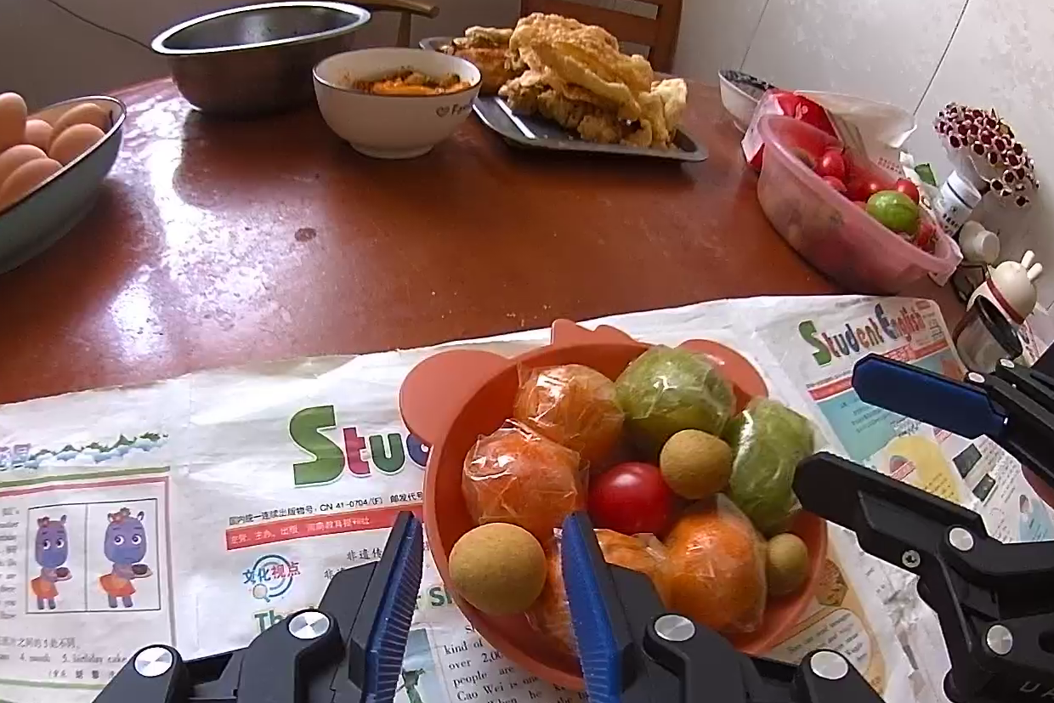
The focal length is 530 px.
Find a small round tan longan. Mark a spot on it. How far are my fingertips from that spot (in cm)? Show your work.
Where the fingertips would meet: at (488, 542), depth ≈ 13.1 cm
Small round tan longan: at (496, 569), depth ≈ 13.0 cm
Forward = object depth - fingertip depth = 13.0 - 13.1 = -0.1 cm
Right of the fingertips ≈ 0.2 cm
Down from the fingertips ≈ 0.7 cm
Total distance = √(forward² + right² + down²) = √((-0.1)² + 0.2² + 0.7²) = 0.7 cm
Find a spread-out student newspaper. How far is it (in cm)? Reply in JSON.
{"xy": [64, 541], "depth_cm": 14.0}
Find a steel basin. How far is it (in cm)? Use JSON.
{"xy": [259, 53], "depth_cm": 28.1}
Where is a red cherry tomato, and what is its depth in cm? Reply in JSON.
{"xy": [630, 497], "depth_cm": 16.4}
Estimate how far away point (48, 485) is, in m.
0.148
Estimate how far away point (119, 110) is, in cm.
24.7
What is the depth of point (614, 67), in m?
0.353
